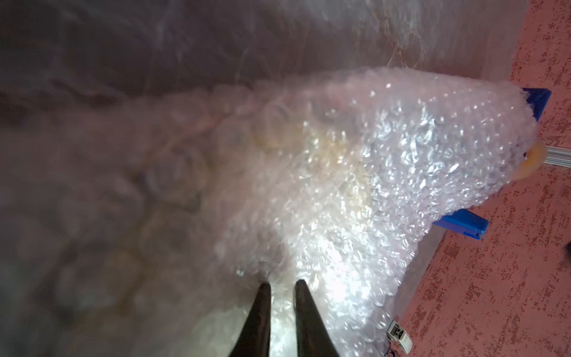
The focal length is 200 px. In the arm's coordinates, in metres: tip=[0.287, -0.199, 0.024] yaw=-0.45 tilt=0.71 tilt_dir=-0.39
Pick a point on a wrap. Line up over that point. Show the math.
Wrap: pixel (386, 161)
Where the gripper would land: (281, 286)
Error right in the picture ~ 0.064 m
Error up in the picture ~ 0.047 m
Picture right, in the arm's axes = (cos(yaw), sin(yaw)) = (cos(-0.45), sin(-0.45)) = (0.900, -0.435)
Picture up, in the arm's axes = (-sin(yaw), cos(yaw)) = (0.435, 0.900)
Move = error right * picture right + error up * picture up = 0.064 * (0.900, -0.435) + 0.047 * (0.435, 0.900) = (0.078, 0.014) m
Goal = tip + move = (0.287, -0.199) + (0.078, 0.014) = (0.365, -0.185) m
Length of the move = sqrt(0.078**2 + 0.014**2) = 0.079 m
Lined up already (within 0.02 m)? 0.079 >= 0.02, so no
